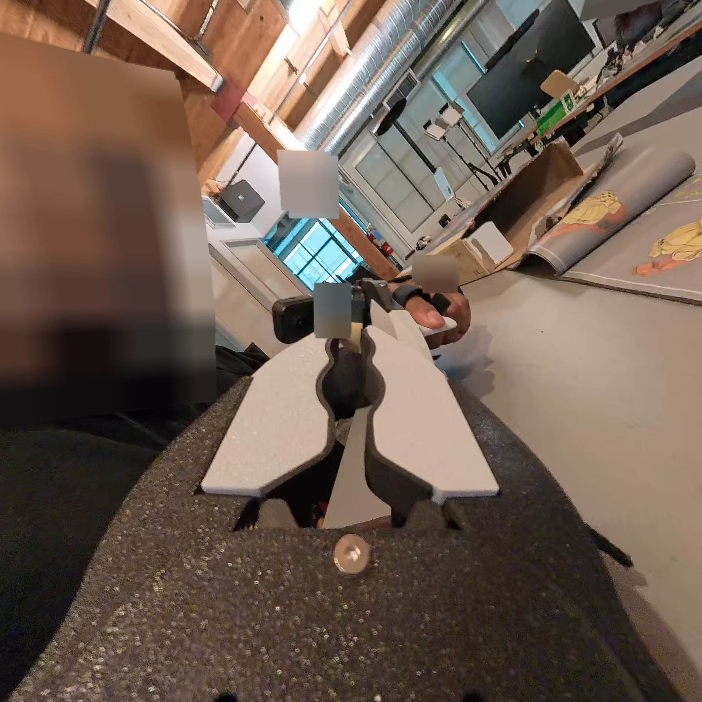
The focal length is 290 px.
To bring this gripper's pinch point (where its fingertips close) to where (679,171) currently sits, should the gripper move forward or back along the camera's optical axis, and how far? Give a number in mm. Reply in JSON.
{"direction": "forward", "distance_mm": 108}

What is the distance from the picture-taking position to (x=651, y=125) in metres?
0.437

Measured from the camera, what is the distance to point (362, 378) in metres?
0.455

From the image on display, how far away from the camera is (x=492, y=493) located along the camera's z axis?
0.209ft

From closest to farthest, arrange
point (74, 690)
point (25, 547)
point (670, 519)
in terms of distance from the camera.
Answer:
point (74, 690) < point (670, 519) < point (25, 547)

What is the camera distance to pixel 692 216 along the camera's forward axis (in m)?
0.219

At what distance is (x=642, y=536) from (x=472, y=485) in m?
0.106

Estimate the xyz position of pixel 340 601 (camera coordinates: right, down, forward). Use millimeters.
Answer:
(-2, 38, 44)

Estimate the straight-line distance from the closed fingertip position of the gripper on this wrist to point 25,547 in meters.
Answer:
0.259

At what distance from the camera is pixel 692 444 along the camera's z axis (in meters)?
0.123

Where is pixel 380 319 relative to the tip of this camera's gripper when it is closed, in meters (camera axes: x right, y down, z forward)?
(0.025, -0.017, 0.099)

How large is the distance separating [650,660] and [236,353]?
525 mm

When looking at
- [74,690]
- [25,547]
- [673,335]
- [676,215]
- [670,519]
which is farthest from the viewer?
[676,215]

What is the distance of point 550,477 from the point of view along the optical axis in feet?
0.220

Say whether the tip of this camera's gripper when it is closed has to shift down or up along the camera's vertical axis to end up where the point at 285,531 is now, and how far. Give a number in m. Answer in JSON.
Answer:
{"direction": "down", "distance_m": 0.042}

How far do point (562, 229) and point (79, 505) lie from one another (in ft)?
1.589

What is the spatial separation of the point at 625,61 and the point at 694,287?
3458mm

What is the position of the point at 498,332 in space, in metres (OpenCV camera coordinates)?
(0.157, -0.020, 0.315)

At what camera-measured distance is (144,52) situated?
237.1cm

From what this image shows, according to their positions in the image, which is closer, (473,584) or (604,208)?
(473,584)

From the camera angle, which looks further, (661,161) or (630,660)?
(661,161)

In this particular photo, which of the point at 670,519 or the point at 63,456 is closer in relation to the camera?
the point at 670,519

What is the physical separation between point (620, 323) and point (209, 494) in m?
0.257

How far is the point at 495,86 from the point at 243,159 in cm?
409.8

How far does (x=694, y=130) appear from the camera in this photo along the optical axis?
1.067ft

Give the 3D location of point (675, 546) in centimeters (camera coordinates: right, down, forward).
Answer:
(11.6, 7.0, 10.5)

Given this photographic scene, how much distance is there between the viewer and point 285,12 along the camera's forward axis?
211.2 cm
